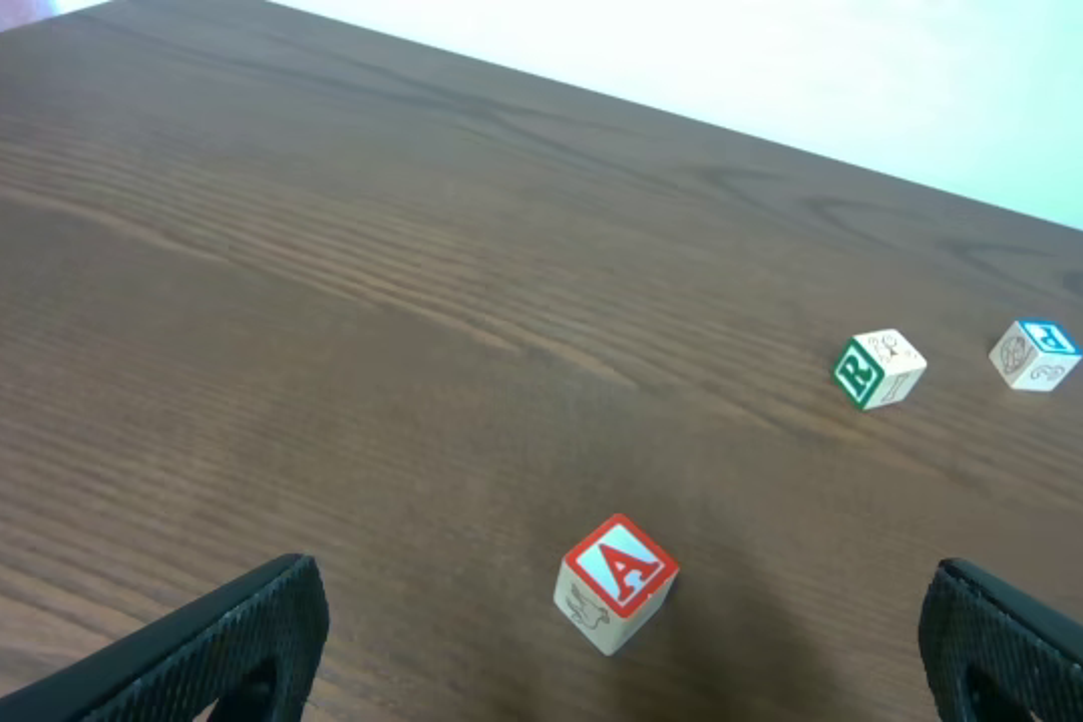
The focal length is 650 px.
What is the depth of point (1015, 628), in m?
0.073
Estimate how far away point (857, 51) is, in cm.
53.4
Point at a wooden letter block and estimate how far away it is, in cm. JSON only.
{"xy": [1035, 353], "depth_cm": 36.4}
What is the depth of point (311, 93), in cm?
48.3
